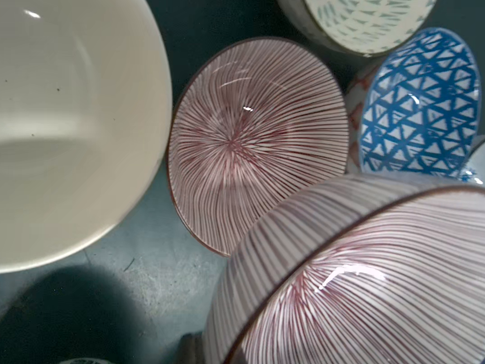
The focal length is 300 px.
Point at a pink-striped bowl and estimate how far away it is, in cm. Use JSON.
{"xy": [259, 128], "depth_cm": 18.2}
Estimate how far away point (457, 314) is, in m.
0.117
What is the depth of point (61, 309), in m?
0.201
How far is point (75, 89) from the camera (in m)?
0.166
